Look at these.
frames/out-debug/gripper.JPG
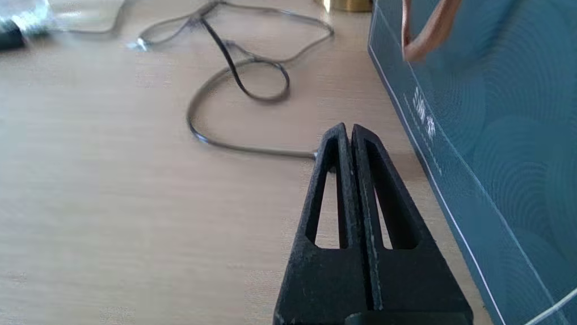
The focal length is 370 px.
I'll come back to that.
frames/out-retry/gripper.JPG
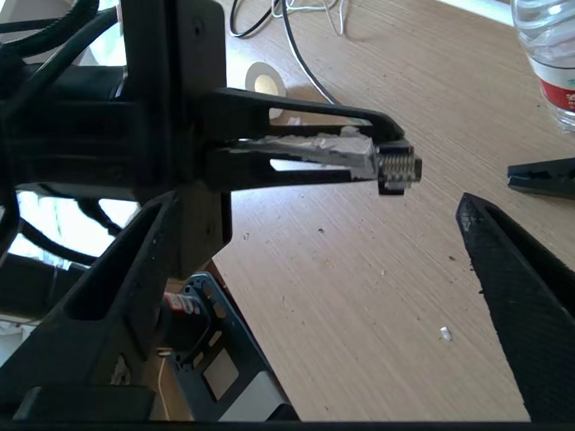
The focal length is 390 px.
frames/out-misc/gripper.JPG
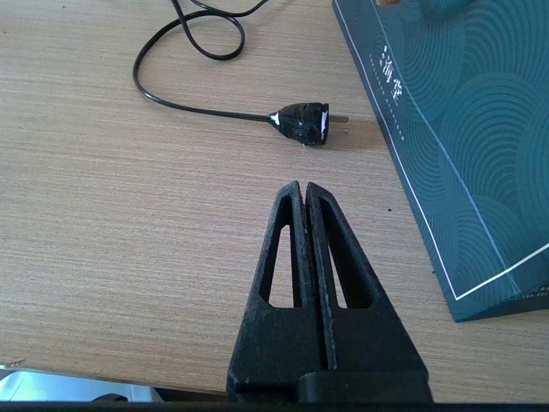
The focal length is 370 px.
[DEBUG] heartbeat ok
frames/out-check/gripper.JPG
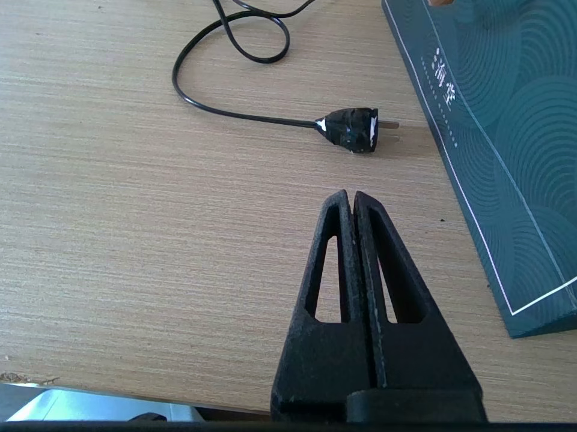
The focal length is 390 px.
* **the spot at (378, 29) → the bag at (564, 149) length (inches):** 8.8
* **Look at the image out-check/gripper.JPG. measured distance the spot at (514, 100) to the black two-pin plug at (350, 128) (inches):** 4.0
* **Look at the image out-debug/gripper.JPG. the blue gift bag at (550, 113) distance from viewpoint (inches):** 5.6
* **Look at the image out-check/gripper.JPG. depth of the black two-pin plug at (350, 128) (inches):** 10.0
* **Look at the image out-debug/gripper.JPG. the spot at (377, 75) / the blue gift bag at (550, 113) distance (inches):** 8.7
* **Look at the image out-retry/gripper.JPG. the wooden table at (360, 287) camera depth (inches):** 15.4
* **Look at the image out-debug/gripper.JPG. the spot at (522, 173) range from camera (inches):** 6.5
